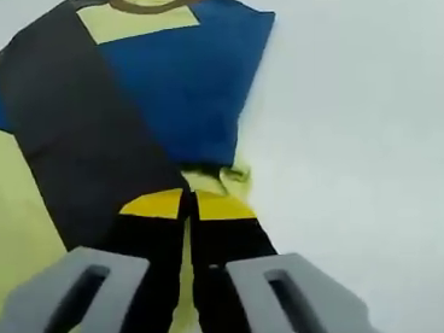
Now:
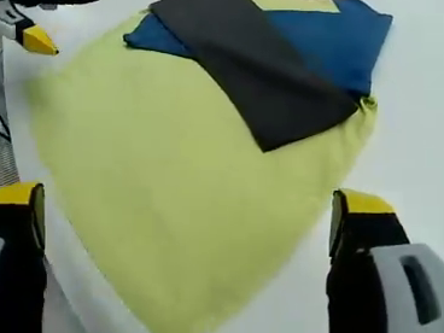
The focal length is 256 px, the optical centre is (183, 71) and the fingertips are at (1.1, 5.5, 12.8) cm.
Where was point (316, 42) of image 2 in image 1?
[160, 81]
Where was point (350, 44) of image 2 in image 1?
[209, 72]
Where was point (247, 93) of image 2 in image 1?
[60, 188]
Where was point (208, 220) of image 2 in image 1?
out of view
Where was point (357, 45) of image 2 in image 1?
[220, 72]
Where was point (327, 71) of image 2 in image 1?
[172, 131]
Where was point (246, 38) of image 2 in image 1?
[69, 93]
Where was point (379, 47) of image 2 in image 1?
[253, 70]
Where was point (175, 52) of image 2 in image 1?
[1, 128]
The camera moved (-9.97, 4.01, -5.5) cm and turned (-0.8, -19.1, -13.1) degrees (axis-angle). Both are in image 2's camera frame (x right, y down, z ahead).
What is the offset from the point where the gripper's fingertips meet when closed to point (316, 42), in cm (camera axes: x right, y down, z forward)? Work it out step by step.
Same point in image 1: (160, 81)
Lens distortion: too large to triangulate
Depth ≈ 24.6 cm
Right of the camera ≈ 14.3 cm
Down from the camera ≈ -3.1 cm
Offset = (right, down, depth) - fingertips = (14.3, -3.1, 24.6) - (1.1, 5.5, 12.8) = (13.2, -8.6, 11.8) cm
Between the fingers? no
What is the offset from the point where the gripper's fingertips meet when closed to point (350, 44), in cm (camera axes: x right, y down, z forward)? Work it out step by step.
Same point in image 1: (209, 72)
Lens distortion: too large to triangulate
Depth ≈ 22.9 cm
Right of the camera ≈ 17.8 cm
Down from the camera ≈ -2.9 cm
Offset = (right, down, depth) - fingertips = (17.8, -2.9, 22.9) - (1.1, 5.5, 12.8) = (16.7, -8.4, 10.1) cm
Between the fingers? no
